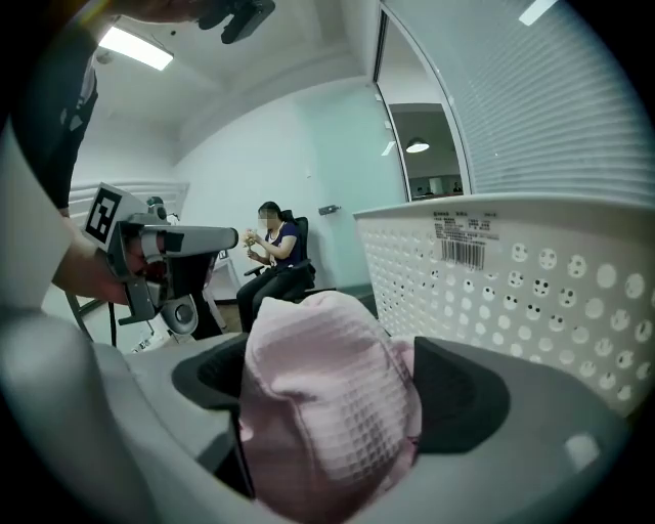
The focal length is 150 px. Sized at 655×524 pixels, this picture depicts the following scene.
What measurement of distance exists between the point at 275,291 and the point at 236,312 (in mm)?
1365

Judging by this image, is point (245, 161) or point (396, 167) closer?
point (396, 167)

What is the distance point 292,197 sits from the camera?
1633 mm

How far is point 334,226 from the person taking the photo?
65.29 inches

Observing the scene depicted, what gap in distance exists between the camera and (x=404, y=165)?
4.346 ft

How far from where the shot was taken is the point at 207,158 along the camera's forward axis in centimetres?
162.4

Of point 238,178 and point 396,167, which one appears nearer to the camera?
point 396,167

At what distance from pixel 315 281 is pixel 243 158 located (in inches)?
71.70

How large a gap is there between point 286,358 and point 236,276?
8.100 feet

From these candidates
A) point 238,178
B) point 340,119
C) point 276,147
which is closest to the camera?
point 340,119

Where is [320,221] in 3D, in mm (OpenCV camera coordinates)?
(-82, -442, 1667)

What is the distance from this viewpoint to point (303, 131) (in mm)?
1375

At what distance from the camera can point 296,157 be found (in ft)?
4.858

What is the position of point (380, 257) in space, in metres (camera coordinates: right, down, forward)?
(0.070, -0.006, 0.203)

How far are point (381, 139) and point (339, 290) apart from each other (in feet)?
5.751

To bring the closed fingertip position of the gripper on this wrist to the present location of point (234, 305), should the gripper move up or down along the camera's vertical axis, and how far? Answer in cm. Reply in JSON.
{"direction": "down", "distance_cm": 66.5}

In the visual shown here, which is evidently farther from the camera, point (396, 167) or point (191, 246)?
point (396, 167)

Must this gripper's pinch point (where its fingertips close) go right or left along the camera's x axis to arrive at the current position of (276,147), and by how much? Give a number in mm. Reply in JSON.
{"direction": "left", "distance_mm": 577}

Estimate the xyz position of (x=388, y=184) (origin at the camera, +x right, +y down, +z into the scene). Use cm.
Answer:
(61.1, -78.5, 142.1)

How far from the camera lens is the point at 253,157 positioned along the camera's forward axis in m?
1.546

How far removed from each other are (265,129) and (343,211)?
1.374m

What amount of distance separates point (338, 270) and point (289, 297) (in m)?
0.752

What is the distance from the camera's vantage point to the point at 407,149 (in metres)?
1.952

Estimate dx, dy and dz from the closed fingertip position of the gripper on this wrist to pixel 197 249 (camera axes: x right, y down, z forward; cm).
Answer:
(-13.0, -6.6, 2.6)

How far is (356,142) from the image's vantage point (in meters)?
1.336

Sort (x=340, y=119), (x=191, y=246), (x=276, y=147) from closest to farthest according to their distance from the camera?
(x=191, y=246), (x=340, y=119), (x=276, y=147)

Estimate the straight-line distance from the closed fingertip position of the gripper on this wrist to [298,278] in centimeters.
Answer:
125.4
